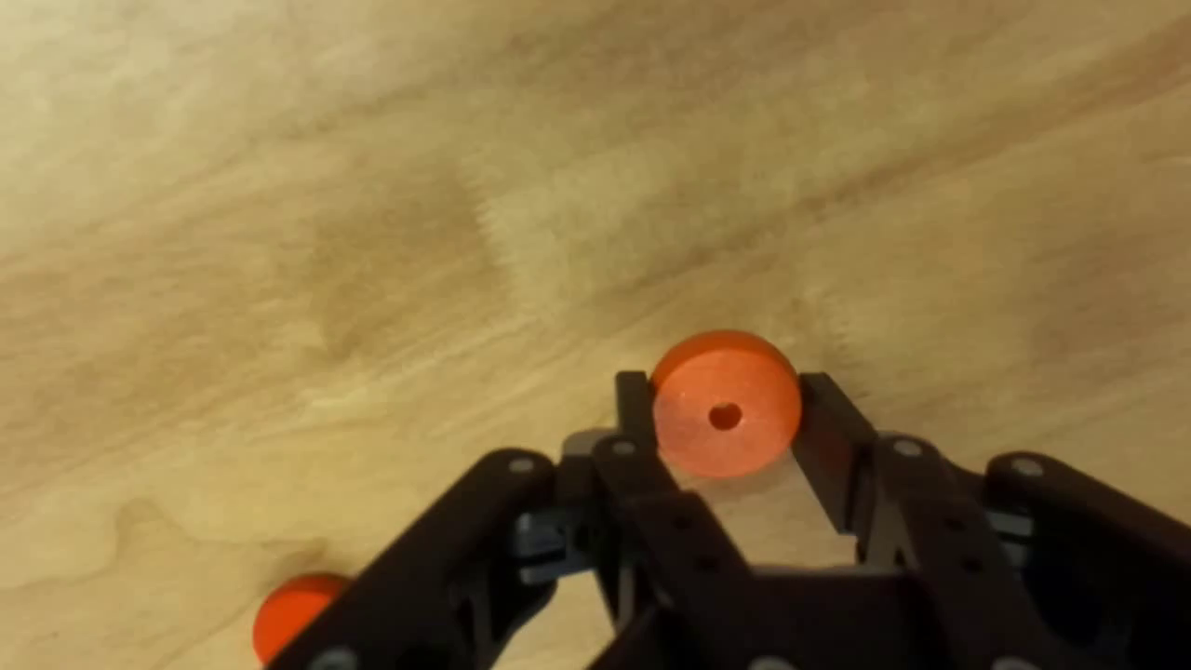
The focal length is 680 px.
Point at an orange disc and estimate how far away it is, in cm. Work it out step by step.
Position in the image: (726, 378)
Edge pixels: (719, 331), (735, 476)
Span in pixels = √((735 − 719)² + (476 − 331)²) = 146 px
Real span ≈ 3.5 cm
Depth = focal length × real span ÷ span in pixels = 680 × 3.5 ÷ 146 = 16.3 cm
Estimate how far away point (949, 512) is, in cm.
9.9
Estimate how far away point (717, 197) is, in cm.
18.4
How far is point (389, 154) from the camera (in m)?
0.183
